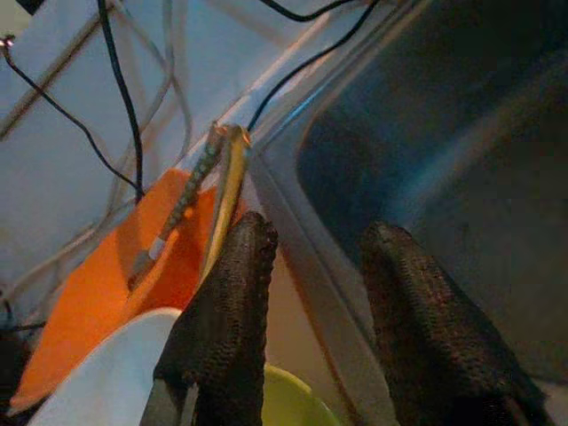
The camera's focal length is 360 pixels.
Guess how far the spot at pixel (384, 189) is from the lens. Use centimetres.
41.0 centimetres
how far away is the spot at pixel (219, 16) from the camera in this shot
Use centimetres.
39.2 centimetres
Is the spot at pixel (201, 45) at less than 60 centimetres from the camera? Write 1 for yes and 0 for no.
1
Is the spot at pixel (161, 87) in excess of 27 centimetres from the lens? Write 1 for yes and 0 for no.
1
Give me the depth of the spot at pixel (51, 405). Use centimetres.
18.6 centimetres
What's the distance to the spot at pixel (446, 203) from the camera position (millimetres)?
393 millimetres
